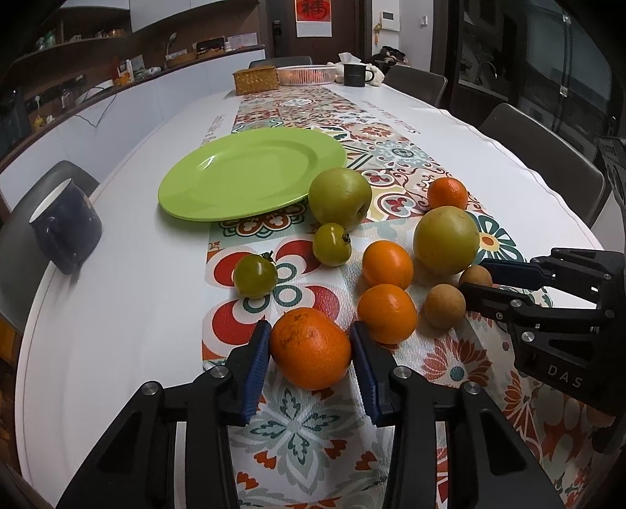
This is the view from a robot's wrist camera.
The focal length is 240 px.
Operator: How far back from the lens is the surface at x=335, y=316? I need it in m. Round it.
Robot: It's roughly 0.14 meters from the lens.
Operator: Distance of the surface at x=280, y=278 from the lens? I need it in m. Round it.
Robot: The surface at x=280, y=278 sits about 0.16 meters away.
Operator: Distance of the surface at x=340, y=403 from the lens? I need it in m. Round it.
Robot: Approximately 0.11 meters.
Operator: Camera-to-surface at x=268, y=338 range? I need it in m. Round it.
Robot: 0.10 meters, roughly.
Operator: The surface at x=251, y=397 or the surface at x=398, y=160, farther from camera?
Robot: The more distant is the surface at x=398, y=160.
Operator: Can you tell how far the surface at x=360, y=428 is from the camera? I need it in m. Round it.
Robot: It's about 0.10 meters away.
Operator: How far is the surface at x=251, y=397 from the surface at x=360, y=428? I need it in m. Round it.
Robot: roughly 0.07 meters
